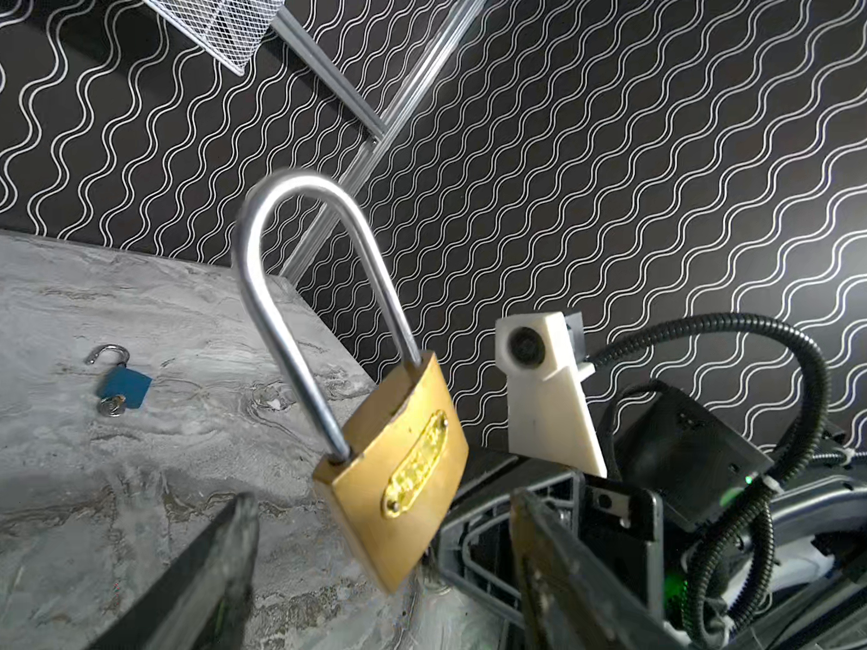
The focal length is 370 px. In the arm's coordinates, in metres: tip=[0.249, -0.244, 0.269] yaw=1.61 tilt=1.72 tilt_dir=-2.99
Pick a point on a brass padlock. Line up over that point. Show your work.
Brass padlock: pixel (387, 479)
Where the gripper would land: (362, 541)
Offset right in the image ≈ 0.000 m
Offset up in the image ≈ 0.011 m
Image right, in the arm's axes = (cos(yaw), sin(yaw)) = (cos(1.61), sin(1.61)) = (-0.039, 0.999)
Image up, in the arm's axes = (-sin(yaw), cos(yaw)) = (-0.999, -0.039)
Move = offset right × image right + offset up × image up = 0.000 × (-0.039, 0.999) + 0.011 × (-0.999, -0.039) = (-0.011, 0.000) m
New position = tip + move = (0.249, -0.244) + (-0.011, 0.000) = (0.238, -0.244) m
Distance to move = √((-0.011)² + 0.000²) = 0.011 m
Lined up to begin with (within 0.02 m)? 0.011 < 0.02, so yes
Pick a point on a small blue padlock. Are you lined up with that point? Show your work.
Small blue padlock: pixel (126, 384)
Where the gripper would land: (362, 541)
Offset right in the image ≈ -0.147 m
Offset up in the image ≈ 0.263 m
Image right, in the arm's axes = (cos(yaw), sin(yaw)) = (cos(1.61), sin(1.61)) = (-0.039, 0.999)
Image up, in the arm's axes = (-sin(yaw), cos(yaw)) = (-0.999, -0.039)
Move = offset right × image right + offset up × image up = -0.147 × (-0.039, 0.999) + 0.263 × (-0.999, -0.039) = (-0.257, -0.157) m
New position = tip + move = (0.249, -0.244) + (-0.257, -0.157) = (-0.008, -0.401) m
Distance to move = √((-0.257)² + (-0.157)²) = 0.301 m
Lined up (within 0.02 m)? 0.301 ≥ 0.02, so no
